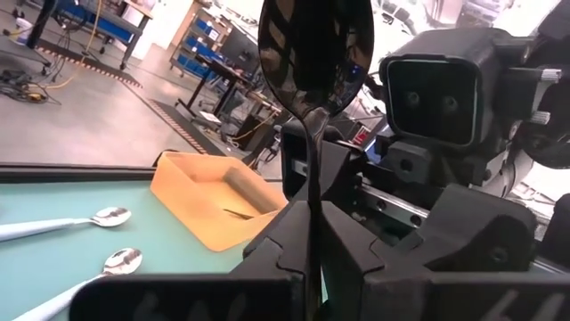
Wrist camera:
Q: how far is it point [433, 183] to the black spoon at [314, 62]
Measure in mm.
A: 87 mm
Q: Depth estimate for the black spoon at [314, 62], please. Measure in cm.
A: 10.9 cm
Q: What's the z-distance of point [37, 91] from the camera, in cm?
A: 231.3 cm
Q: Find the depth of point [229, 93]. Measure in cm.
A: 446.0 cm
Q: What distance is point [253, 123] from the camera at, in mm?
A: 4189 mm
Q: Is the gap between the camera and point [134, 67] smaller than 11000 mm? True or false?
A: True
